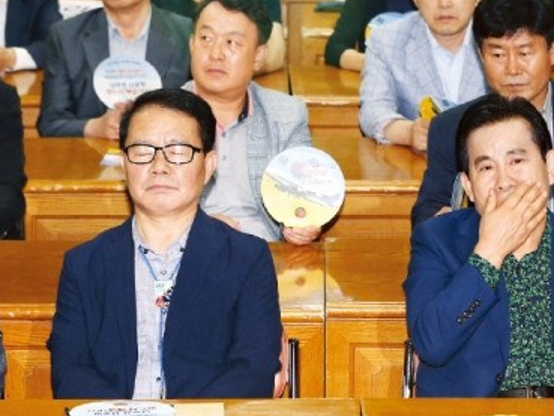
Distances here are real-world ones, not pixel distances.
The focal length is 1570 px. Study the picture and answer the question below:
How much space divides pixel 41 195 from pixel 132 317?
124cm

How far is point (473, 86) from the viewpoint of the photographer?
494cm

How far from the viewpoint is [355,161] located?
4.56m

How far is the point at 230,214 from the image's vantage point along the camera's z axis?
4167mm

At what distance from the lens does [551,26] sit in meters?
4.04

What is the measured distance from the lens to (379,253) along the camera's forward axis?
3.77 m

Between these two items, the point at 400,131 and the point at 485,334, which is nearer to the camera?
the point at 485,334

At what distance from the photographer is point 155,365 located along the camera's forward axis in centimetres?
318

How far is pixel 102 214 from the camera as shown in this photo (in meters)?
4.35

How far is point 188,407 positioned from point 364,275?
102cm

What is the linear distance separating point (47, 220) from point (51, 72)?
898mm

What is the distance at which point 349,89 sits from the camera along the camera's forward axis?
5.38 meters

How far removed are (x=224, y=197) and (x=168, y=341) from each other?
108cm

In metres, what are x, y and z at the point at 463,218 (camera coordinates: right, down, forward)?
(0.38, 0.02, 3.23)

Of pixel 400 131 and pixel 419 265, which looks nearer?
pixel 419 265

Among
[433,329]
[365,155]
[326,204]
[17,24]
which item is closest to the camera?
[433,329]

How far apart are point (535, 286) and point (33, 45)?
2991mm

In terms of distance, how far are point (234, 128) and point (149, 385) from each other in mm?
1205

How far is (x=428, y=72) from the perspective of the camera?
493cm

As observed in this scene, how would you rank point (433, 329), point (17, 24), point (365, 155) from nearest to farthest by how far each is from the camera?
point (433, 329) < point (365, 155) < point (17, 24)

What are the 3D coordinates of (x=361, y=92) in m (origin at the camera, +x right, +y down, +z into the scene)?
(0.26, -0.36, 4.94)

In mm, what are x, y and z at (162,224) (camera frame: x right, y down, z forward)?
(-236, 34, 3240)

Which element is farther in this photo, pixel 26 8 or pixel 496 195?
pixel 26 8
